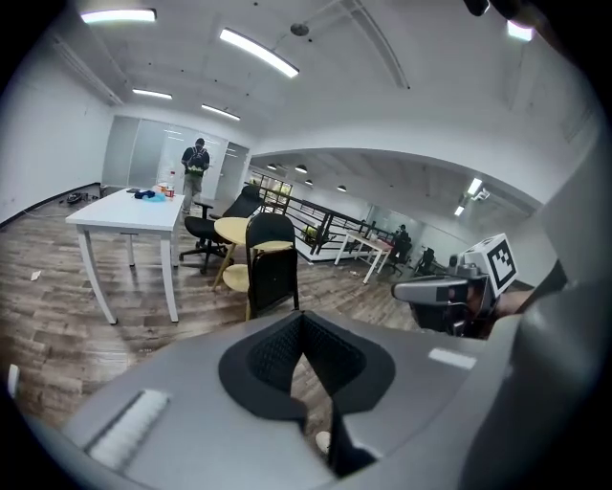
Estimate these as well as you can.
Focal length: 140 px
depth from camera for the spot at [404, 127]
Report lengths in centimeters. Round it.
150 centimeters.
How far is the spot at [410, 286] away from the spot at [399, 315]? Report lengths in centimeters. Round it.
241 centimeters.
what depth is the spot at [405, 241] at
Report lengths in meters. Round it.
3.61 meters.
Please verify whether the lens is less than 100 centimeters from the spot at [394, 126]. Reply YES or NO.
NO.
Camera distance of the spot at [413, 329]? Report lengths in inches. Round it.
60 inches.
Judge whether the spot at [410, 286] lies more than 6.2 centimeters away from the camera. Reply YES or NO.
YES.
